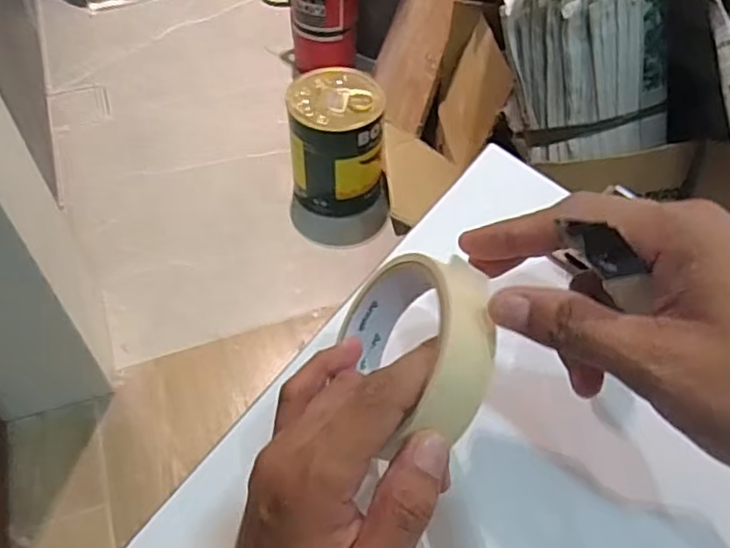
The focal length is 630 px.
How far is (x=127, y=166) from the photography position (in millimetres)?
1220

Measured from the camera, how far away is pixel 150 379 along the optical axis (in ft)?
3.064

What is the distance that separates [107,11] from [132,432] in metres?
1.121

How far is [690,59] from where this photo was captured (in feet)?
2.388

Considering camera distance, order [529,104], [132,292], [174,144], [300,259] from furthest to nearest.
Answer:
[174,144] > [300,259] > [132,292] > [529,104]

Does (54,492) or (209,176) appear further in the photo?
(209,176)

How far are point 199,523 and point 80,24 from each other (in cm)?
152.6

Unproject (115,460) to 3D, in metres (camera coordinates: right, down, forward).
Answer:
(-0.351, 0.262, 0.884)

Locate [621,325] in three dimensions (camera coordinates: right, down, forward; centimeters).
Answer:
(8.9, 1.8, 21.7)

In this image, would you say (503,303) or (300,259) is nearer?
(503,303)

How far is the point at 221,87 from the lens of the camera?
133.9 centimetres

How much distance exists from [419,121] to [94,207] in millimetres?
606

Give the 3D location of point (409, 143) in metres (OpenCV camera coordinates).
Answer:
(0.056, -0.165, 0.788)

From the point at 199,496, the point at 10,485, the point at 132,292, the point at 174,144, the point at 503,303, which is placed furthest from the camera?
the point at 174,144

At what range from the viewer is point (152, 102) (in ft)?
4.273

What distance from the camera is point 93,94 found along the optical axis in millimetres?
1342

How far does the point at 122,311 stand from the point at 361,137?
463 millimetres

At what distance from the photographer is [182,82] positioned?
1327 mm

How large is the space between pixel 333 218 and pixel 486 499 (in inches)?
32.84

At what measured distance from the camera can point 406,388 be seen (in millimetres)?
236

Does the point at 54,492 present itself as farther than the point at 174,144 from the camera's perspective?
No

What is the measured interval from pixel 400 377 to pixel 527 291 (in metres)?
0.058

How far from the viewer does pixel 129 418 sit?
0.906 meters
